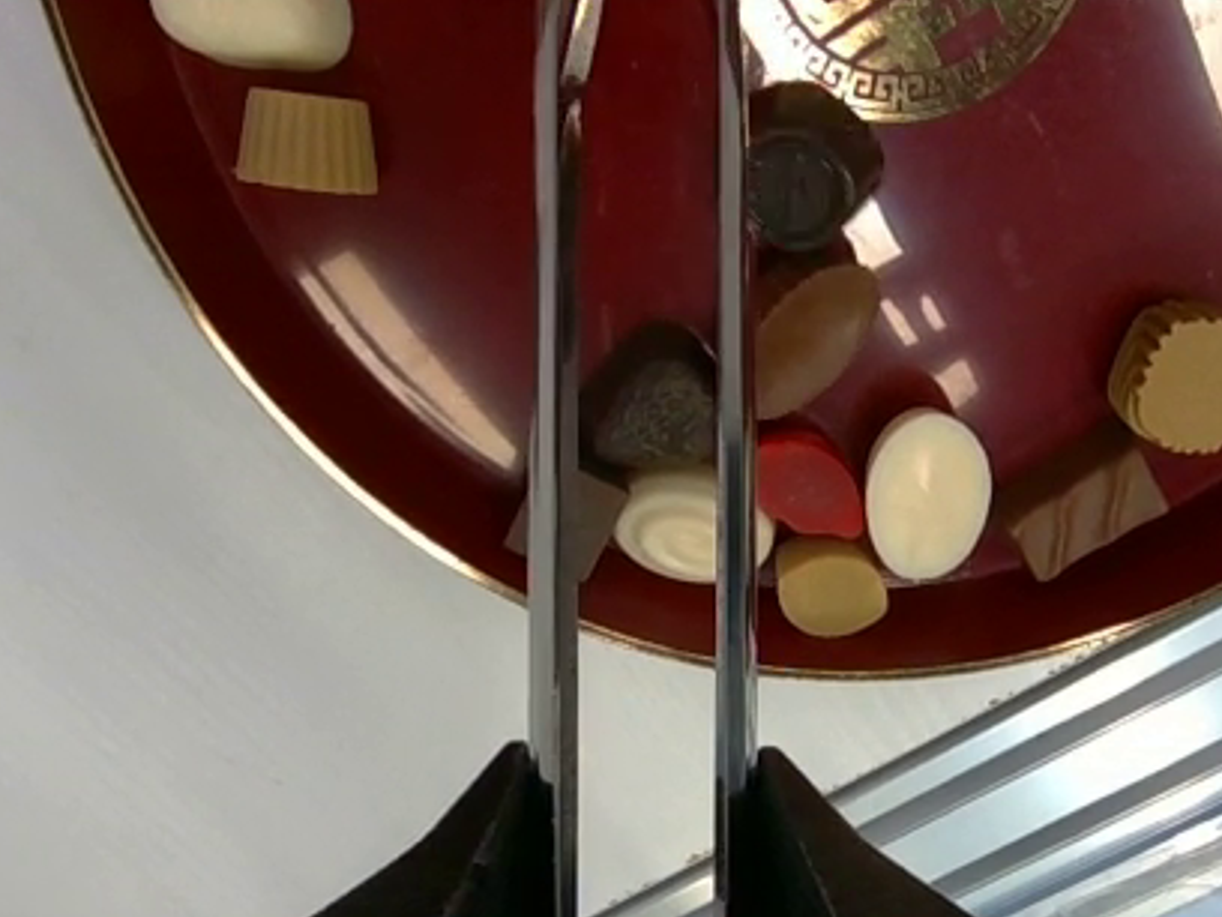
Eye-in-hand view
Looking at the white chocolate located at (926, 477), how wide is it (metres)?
0.027 m

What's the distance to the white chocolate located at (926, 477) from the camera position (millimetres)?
249 mm

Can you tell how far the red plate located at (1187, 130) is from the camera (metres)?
0.231 m

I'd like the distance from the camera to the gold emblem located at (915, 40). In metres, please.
0.222 m

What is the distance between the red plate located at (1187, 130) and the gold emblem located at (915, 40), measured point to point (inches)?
2.3 in

